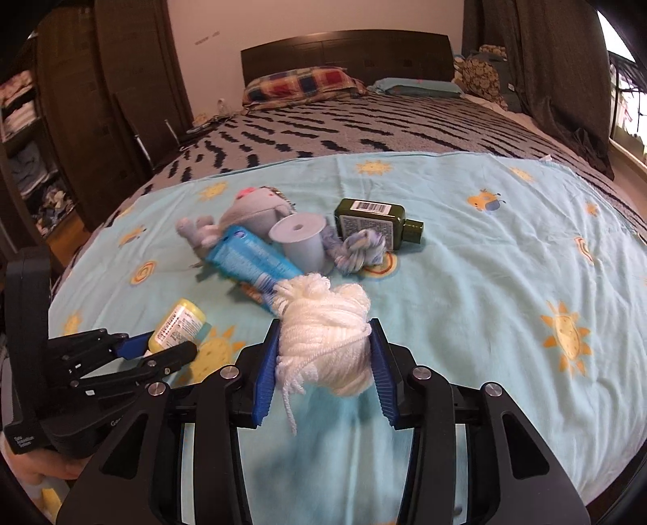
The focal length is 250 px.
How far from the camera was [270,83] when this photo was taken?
108.9 cm

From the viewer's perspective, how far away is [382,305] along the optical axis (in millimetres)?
184

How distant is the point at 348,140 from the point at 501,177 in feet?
1.093

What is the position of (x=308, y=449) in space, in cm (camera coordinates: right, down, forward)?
(-0.8, 10.5, 11.4)

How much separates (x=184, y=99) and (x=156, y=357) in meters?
2.134

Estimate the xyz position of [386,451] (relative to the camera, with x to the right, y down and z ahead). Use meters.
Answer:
(0.035, 0.102, 0.105)

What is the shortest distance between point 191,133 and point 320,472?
185.2 centimetres

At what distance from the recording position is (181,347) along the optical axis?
16.0cm

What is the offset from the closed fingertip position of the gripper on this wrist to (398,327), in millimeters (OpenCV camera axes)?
(52, 7, 38)

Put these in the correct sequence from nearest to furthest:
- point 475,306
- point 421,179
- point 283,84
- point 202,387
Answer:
point 202,387, point 475,306, point 421,179, point 283,84

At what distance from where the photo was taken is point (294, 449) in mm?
115

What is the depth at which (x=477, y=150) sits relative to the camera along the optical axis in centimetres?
41.0

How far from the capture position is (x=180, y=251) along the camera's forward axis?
0.946 feet

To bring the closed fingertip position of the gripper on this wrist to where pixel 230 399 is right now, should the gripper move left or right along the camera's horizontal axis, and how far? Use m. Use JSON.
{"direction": "left", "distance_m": 0.030}

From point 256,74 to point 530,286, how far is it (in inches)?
74.32

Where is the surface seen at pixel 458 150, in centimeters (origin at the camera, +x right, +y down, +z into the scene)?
(27.4, -23.5, 41.0)

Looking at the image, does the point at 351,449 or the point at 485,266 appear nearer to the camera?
the point at 351,449

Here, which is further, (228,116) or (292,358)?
(228,116)

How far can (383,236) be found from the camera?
21.8cm

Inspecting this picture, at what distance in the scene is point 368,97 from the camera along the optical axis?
1074 mm

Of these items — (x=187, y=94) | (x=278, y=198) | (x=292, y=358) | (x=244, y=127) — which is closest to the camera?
(x=292, y=358)

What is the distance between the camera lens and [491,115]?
0.767 meters

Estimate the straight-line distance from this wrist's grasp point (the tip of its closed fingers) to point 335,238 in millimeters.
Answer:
107

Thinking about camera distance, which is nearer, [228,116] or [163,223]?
[163,223]

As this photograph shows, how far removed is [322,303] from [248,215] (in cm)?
14.0

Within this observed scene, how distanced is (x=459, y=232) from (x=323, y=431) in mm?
220

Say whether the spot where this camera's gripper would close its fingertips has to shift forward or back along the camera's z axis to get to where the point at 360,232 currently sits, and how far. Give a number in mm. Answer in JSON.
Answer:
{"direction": "forward", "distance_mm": 70}
